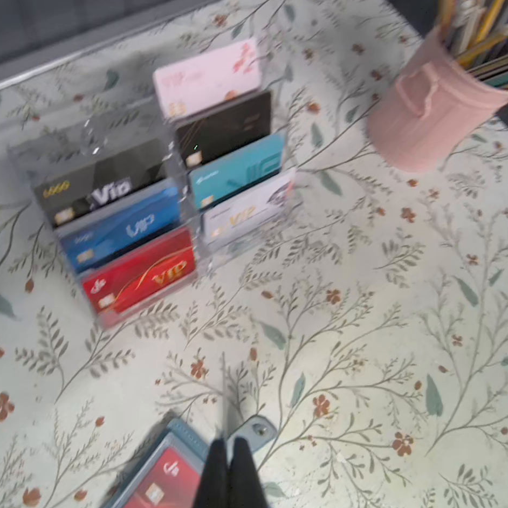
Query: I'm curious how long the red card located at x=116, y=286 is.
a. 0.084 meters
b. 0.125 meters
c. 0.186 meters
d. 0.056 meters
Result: a. 0.084 meters
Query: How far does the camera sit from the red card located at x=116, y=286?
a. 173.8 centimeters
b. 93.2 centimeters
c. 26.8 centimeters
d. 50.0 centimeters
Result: c. 26.8 centimeters
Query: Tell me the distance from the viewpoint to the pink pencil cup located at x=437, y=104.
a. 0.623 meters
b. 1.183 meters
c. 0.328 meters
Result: c. 0.328 meters
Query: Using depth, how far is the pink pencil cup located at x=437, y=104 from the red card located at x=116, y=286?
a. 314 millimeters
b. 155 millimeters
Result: a. 314 millimeters
